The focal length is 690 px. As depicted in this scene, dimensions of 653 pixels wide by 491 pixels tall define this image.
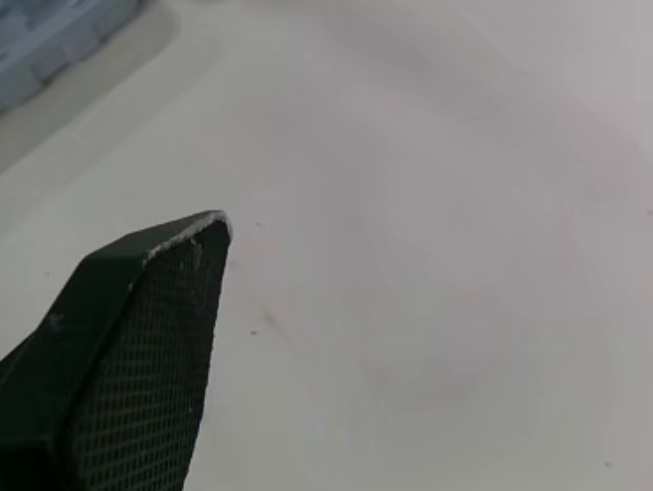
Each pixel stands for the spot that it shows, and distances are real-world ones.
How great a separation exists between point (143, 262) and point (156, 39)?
19.6cm

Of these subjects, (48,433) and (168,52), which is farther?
(168,52)

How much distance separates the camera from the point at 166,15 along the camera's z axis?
257mm

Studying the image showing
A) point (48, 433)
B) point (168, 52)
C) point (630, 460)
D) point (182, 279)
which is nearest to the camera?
point (48, 433)

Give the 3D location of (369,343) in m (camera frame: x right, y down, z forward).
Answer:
(0.012, 0.028, 0.202)

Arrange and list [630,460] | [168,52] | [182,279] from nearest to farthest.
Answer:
[182,279] < [630,460] < [168,52]

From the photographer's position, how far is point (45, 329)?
70 millimetres

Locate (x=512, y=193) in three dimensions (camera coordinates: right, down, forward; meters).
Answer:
(0.059, -0.016, 0.216)

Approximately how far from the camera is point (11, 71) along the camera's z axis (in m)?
0.238

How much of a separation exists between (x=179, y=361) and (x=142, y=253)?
0.047 feet

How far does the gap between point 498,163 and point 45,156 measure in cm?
14.9

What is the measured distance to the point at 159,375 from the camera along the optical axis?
7.8 centimetres

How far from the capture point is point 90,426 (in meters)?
0.064

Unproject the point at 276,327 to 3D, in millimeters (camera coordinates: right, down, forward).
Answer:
(-15, 24, 207)

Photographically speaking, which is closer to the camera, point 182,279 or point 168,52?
point 182,279

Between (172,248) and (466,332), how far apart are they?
0.132 meters

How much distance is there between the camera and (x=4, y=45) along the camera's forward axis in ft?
0.823

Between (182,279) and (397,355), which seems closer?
(182,279)

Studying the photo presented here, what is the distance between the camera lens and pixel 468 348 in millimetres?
199

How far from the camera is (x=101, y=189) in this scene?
0.755 feet

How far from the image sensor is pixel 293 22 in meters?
0.250

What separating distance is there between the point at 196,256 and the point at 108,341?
1.05 inches

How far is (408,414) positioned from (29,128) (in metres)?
0.156
